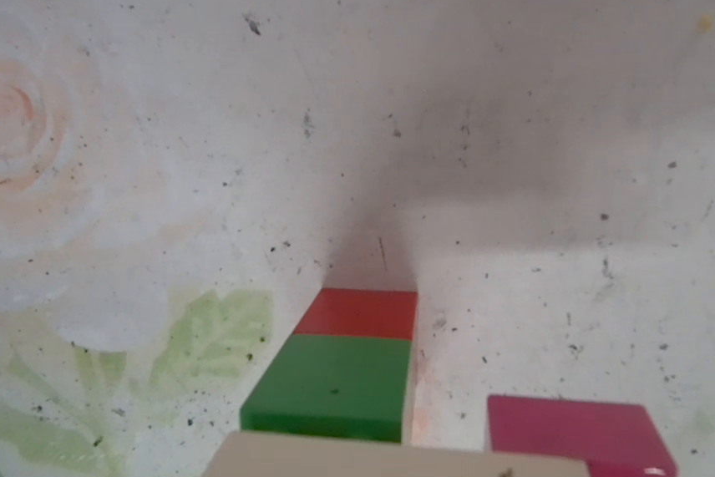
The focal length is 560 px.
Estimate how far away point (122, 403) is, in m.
0.199
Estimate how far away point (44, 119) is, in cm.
17.8
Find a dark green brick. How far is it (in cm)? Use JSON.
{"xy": [332, 387], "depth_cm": 12.8}
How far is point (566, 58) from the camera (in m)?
0.161
